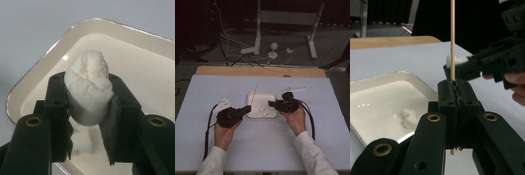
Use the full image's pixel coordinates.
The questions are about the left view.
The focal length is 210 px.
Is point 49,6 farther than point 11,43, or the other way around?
point 49,6

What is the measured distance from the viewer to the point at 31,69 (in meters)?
0.217

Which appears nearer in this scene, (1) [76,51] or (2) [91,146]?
(2) [91,146]

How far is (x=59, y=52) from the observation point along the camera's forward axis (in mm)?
235

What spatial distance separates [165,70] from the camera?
0.669ft

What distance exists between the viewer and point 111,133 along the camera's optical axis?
86 mm

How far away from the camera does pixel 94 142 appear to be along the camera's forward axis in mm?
180

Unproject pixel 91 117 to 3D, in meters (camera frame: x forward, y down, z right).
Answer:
(0.092, 0.013, 0.001)

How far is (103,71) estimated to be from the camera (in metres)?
0.096

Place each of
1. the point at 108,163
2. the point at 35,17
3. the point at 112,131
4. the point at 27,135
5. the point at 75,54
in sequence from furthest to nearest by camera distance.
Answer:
the point at 35,17
the point at 75,54
the point at 108,163
the point at 112,131
the point at 27,135

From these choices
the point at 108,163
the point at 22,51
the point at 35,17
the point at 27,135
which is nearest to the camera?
the point at 27,135

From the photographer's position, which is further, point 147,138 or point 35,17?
point 35,17

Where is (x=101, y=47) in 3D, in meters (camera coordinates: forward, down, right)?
(0.236, -0.045, 0.016)

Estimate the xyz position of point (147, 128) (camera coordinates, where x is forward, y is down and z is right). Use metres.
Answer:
(0.072, 0.014, 0.020)

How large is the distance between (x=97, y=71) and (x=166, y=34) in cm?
16.3

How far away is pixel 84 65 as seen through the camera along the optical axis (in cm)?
9.8

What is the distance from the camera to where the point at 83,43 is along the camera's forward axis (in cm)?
24.6

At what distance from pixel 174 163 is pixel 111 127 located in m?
0.032

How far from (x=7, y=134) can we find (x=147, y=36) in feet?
0.568

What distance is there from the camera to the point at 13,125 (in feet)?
0.679

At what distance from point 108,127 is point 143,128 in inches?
0.78

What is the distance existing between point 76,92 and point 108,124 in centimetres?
1.9

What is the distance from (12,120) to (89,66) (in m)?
0.126
